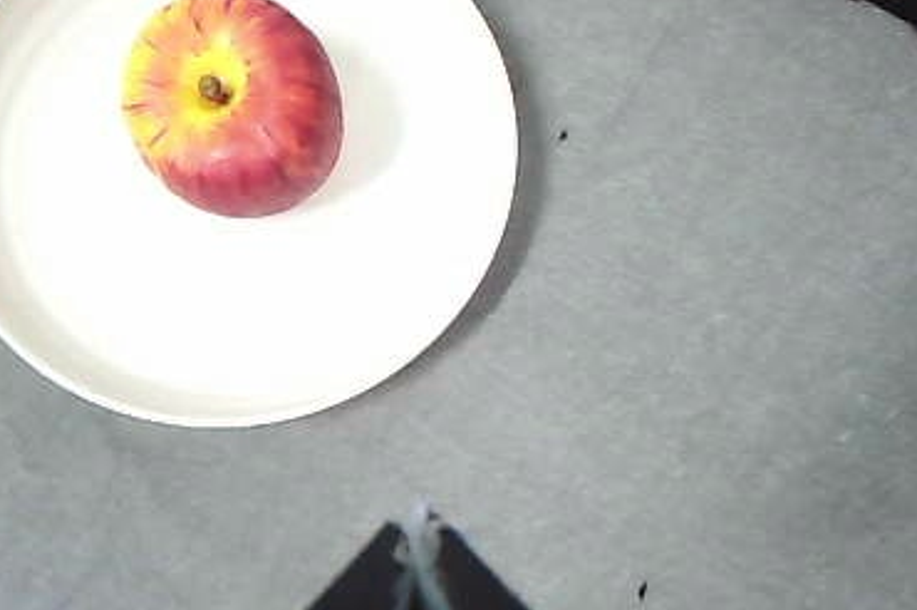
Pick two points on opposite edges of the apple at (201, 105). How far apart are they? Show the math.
Physical size: about 6.9 cm
Opposite edges: (122, 105), (340, 105)
Apparent size = 340 - 122 = 218 px
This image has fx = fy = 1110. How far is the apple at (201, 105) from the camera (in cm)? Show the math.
Depth = focal length * physical size / apparent size = 1110 * 6.9 / 218 = 35.1 cm
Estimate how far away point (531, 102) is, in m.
0.42
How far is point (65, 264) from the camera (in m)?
0.39
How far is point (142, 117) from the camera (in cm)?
35.2
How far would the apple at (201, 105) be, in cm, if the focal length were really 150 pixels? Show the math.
Depth = focal length * physical size / apparent size = 150 * 6.9 / 218 = 4.7 cm
